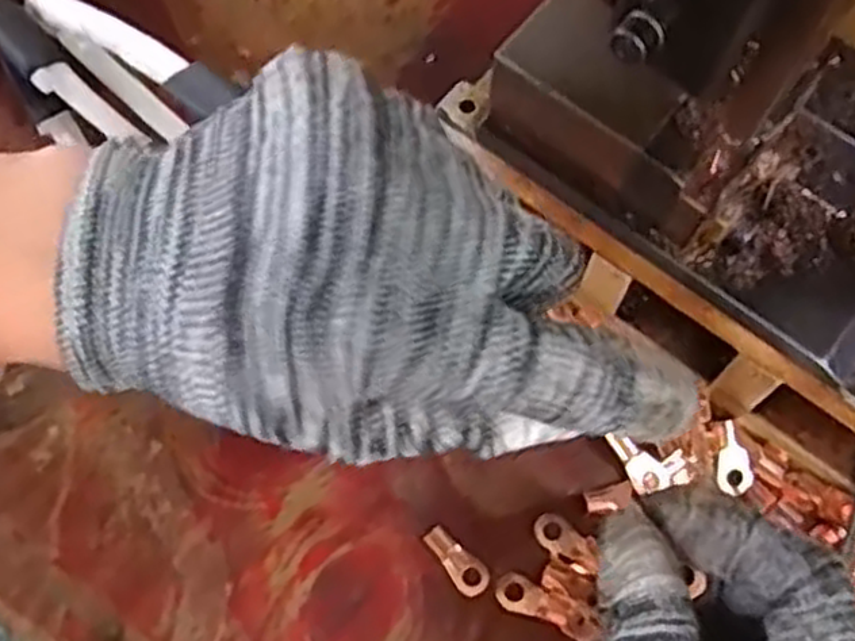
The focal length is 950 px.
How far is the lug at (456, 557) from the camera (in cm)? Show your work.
Endpoints: (431, 529), (484, 592)
Actual span ≈ 2.8 cm
Apparent span = √((484 − 431)² + (592 − 529)²) = 82 px
Distance = focal length × actual span ÷ apparent span = 950 × 2.8 ÷ 82 = 32.4 cm
